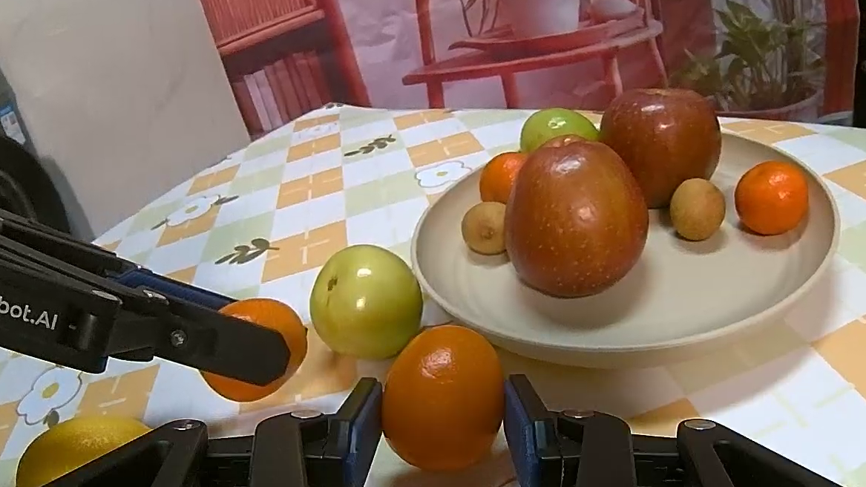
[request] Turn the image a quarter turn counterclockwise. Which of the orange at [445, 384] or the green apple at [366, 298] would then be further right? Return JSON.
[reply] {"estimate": "the orange"}
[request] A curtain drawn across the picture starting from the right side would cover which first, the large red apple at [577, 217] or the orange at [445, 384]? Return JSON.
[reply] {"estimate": "the large red apple"}
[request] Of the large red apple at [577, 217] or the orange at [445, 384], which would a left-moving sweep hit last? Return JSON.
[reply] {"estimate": "the orange"}
